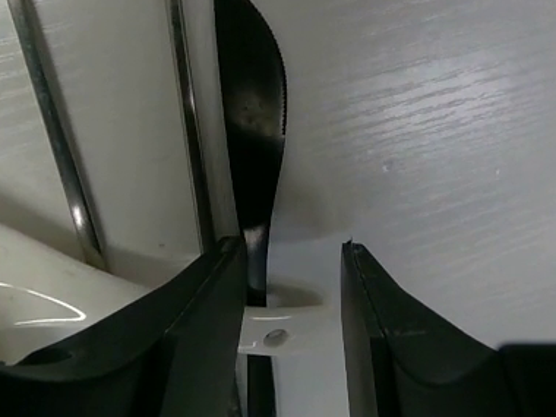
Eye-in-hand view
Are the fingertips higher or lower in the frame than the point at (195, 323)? higher
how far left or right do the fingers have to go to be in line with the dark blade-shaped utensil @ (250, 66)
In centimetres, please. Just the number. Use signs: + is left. 0.8
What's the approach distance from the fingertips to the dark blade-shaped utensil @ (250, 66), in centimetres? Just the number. 2.1
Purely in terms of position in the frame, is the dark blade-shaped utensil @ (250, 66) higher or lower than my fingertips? higher
